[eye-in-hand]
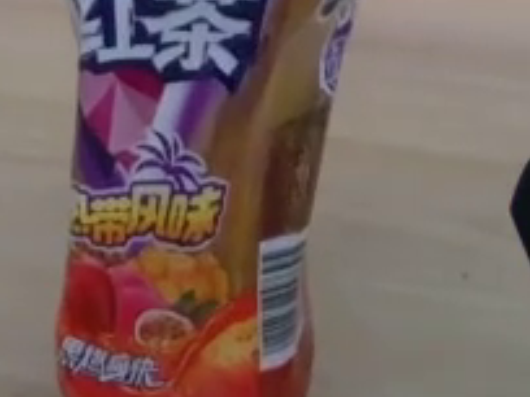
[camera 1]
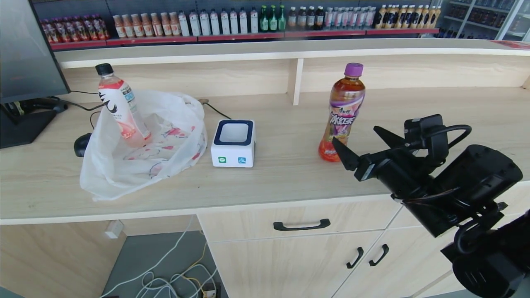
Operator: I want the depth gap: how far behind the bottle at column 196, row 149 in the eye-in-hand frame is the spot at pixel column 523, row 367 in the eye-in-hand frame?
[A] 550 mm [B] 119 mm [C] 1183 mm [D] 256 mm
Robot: B
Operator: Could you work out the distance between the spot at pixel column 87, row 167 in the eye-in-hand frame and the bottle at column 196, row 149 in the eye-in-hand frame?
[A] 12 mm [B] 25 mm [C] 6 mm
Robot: B
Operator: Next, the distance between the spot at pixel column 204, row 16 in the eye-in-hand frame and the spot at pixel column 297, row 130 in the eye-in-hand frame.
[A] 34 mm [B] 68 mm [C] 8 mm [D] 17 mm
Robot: A
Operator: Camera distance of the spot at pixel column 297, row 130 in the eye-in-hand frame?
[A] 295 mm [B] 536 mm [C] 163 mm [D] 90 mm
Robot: C
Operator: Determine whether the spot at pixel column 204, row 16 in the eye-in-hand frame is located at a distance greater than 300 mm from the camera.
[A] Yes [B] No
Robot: B
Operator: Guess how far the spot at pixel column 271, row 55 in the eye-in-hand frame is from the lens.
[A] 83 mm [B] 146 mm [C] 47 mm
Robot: B
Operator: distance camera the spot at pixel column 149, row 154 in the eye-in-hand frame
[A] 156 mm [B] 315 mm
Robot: A
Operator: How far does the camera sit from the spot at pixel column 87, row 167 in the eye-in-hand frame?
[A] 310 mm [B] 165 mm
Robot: B
